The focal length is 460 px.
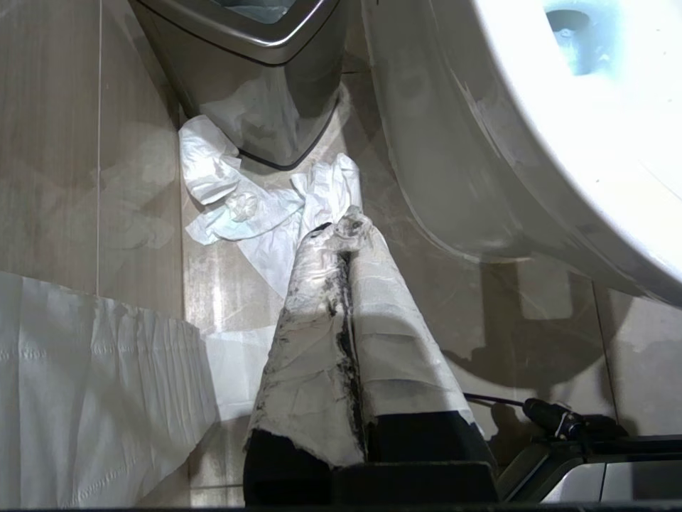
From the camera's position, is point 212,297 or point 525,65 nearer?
point 525,65

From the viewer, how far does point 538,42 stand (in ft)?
0.73

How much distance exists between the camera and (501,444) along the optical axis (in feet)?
2.25

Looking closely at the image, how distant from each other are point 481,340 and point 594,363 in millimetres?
169

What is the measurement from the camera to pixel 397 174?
748 mm

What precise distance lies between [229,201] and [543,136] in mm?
554

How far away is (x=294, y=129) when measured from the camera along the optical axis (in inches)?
23.41

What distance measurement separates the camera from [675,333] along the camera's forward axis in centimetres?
72.8

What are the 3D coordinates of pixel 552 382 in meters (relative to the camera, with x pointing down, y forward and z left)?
(0.186, 0.705, -0.310)

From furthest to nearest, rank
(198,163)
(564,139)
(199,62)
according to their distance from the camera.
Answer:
(198,163) > (199,62) > (564,139)

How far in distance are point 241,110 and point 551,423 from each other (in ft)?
1.67

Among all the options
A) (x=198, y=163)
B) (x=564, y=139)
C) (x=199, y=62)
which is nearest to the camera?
(x=564, y=139)

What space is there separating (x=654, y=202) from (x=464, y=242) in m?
0.48

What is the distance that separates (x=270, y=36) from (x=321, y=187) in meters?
0.29

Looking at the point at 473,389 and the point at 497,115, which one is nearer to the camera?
the point at 497,115

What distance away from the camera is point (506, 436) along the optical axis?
687mm

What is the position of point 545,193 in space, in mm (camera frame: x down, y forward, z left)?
(-31, 238, -101)

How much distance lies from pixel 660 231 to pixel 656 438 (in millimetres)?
367

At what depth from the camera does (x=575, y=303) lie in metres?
0.73

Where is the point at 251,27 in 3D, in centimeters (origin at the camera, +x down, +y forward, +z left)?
(-21.1, 42.0, 8.3)

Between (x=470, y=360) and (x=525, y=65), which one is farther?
(x=470, y=360)

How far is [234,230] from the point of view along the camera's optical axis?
71.0 centimetres

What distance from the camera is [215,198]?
0.69 metres
